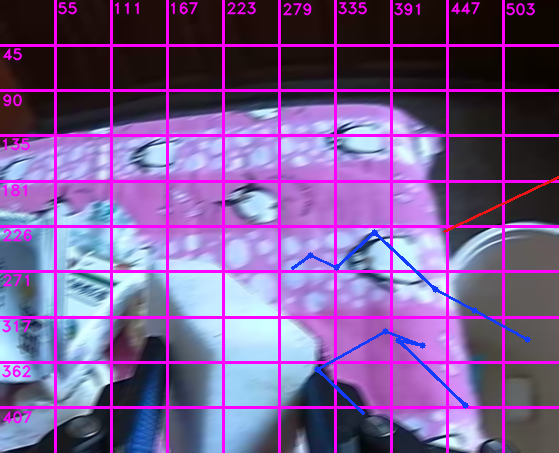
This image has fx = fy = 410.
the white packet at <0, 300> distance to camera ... 146mm
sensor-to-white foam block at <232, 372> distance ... 86mm
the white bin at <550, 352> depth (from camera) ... 440mm
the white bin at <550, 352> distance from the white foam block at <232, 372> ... 533mm
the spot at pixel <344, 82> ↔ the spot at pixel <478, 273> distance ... 1068mm
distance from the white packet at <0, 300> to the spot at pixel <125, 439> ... 119mm
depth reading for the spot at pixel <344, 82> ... 1323mm
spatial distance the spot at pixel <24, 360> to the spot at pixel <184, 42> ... 1253mm
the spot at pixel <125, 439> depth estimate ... 69mm
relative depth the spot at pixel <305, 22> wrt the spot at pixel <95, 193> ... 798mm
